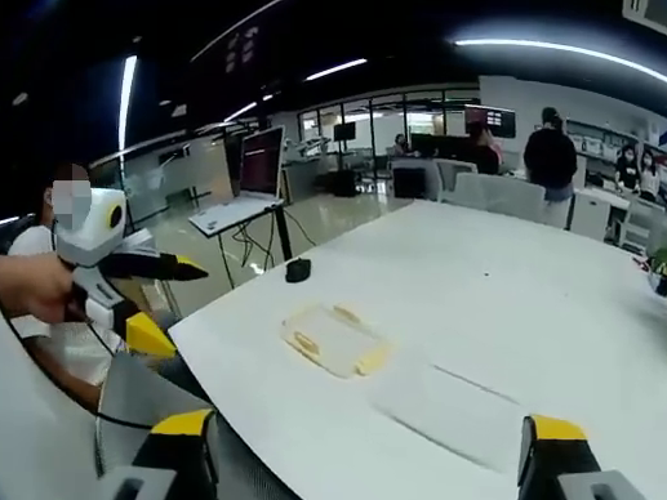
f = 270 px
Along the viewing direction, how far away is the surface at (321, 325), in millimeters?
~486 millimeters.
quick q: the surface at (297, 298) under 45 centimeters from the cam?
Nope.
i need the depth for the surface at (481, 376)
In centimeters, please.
~31.6 centimeters.
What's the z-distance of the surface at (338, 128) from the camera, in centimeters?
~463.1 centimeters.
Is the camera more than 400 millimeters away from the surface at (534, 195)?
Yep.
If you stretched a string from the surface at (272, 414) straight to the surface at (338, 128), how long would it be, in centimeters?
~496.9 centimeters.
